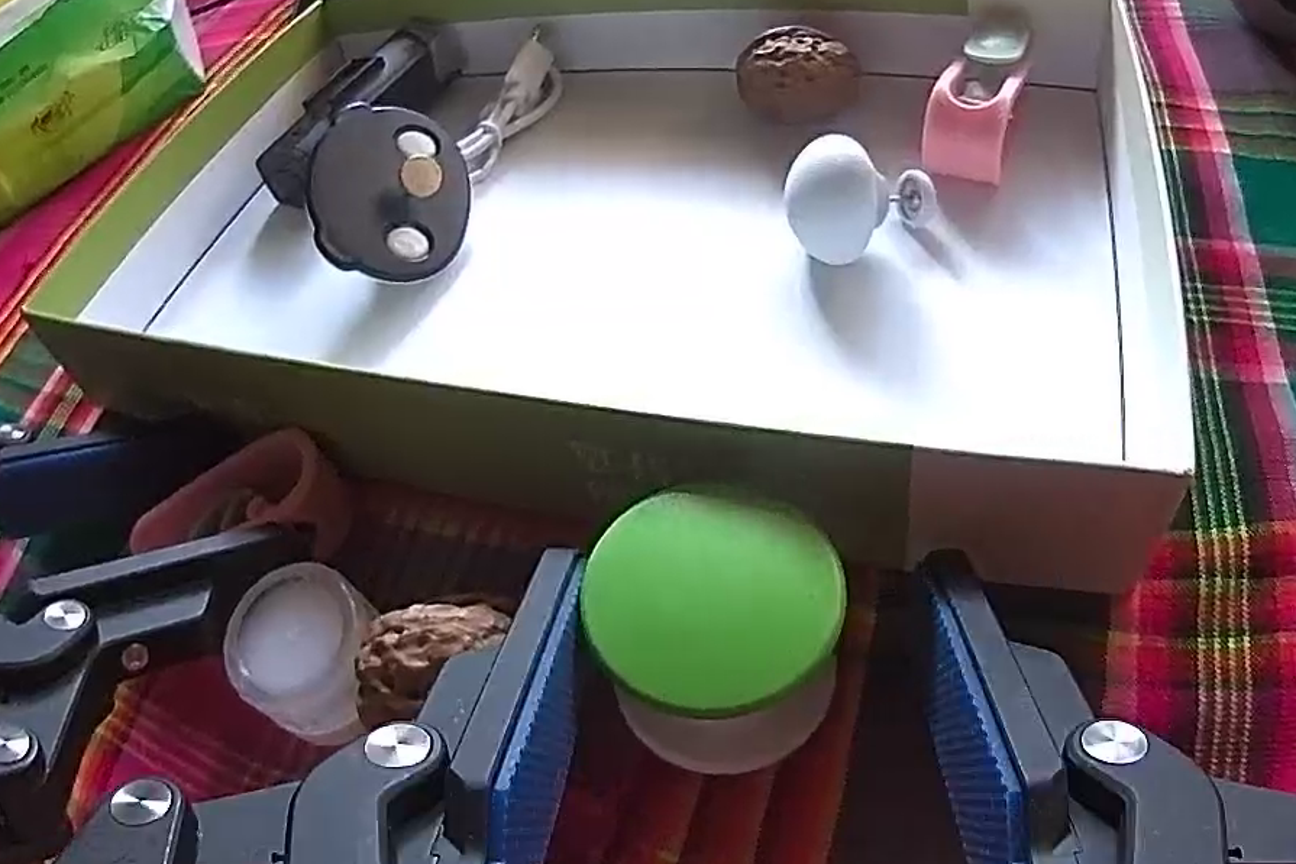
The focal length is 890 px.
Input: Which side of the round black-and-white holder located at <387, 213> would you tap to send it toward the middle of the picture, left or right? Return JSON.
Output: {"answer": "left"}
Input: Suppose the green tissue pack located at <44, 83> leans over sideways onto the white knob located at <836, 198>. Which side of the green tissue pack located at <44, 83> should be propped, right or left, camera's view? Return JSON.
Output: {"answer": "right"}
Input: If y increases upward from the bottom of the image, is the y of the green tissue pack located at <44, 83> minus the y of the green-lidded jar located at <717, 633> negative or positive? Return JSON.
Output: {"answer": "positive"}
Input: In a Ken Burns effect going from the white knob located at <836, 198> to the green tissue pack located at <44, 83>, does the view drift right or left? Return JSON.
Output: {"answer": "left"}
